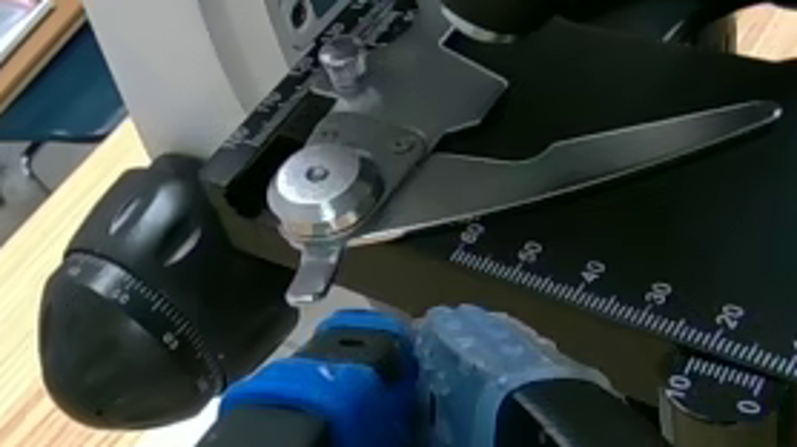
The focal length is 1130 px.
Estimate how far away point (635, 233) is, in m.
0.16
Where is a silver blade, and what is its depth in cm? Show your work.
Location: (451, 187)
Edges: (385, 204), (778, 106)
Apparent size = sqrt((778 - 385)**2 + (204 - 106)**2) = 405 px
True size ~ 5.8 cm
Distance from the camera = focal length * true size / apparent size = 1130 * 5.8 / 405 = 16.2 cm
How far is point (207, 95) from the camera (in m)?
0.23
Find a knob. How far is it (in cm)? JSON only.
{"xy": [159, 310], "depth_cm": 24.5}
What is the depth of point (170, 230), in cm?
24.5
